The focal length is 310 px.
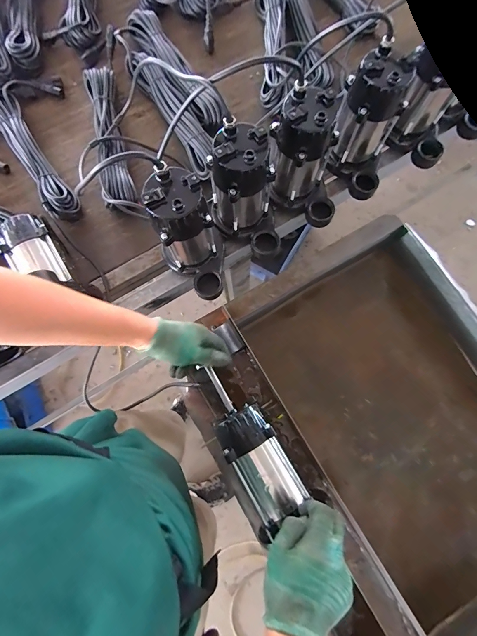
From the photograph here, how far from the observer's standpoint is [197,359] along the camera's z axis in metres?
0.475

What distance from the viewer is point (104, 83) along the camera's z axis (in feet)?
2.155

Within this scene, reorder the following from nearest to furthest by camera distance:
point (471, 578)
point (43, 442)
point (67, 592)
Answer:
point (67, 592), point (43, 442), point (471, 578)

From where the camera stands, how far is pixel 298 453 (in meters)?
0.558

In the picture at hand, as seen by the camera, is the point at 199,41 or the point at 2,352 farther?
the point at 199,41

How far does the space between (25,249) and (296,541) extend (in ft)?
2.015

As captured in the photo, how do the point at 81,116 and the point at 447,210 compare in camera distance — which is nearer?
the point at 81,116

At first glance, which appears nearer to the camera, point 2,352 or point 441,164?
point 2,352

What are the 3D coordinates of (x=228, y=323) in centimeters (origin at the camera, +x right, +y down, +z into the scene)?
(-1.9, 1.1, 58.3)

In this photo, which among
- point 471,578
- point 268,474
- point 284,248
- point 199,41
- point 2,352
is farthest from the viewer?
point 284,248

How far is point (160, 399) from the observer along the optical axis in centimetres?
133.8

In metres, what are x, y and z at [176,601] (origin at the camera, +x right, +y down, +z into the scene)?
(-0.063, 0.288, 0.314)

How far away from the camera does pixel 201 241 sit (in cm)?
58.5

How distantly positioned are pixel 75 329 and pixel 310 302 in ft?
2.035

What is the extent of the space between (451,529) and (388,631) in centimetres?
23.0

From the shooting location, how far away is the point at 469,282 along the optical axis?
1.507 metres

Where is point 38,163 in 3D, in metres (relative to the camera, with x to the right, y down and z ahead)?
(-0.400, -0.309, 0.619)

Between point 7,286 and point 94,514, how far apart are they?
0.785ft

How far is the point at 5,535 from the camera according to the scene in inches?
7.13

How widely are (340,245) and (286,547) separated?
0.524 m

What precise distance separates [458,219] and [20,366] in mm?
1787

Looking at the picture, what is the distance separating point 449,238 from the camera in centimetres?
146.3

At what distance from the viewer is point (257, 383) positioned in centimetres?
58.2
